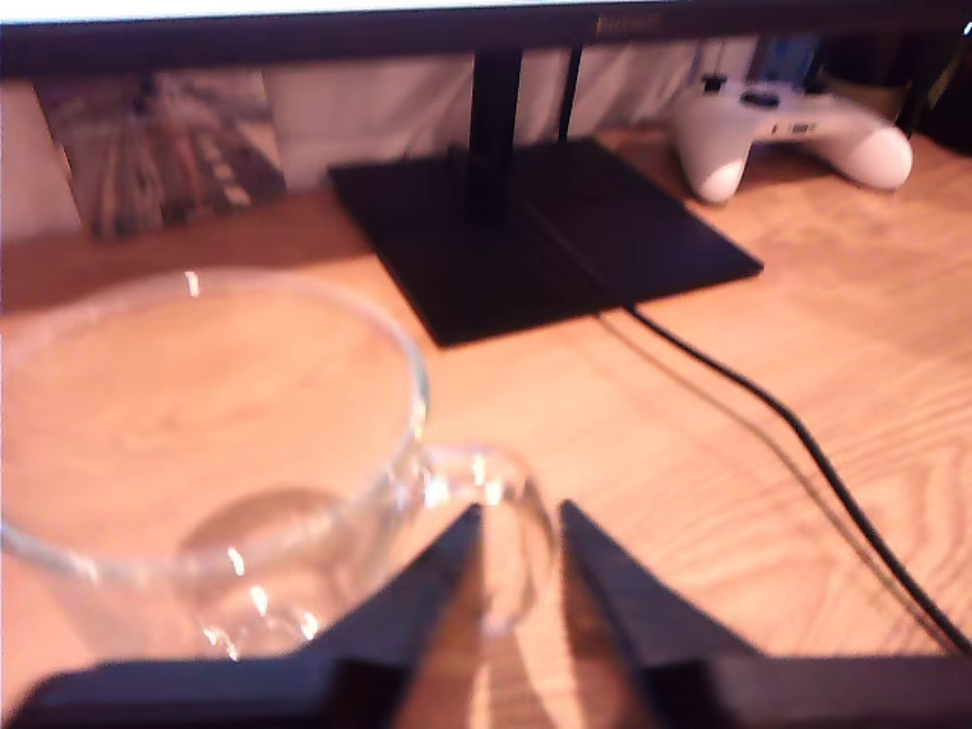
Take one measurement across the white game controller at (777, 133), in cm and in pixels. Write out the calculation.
Actual span ≈ 14.1 cm
Endpoints: (674, 141), (892, 125)
Apparent span = √((892 - 674)² + (141 - 125)²) = 219 px
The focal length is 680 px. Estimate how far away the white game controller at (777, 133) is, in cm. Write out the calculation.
Distance from the camera = focal length · actual span / apparent span = 680 · 14.1 / 219 = 43.8 cm
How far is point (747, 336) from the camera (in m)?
0.318
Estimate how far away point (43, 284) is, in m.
0.308
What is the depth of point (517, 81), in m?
0.379
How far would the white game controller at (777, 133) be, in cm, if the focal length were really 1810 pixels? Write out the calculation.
Distance from the camera = focal length · actual span / apparent span = 1810 · 14.1 / 219 = 116.5 cm
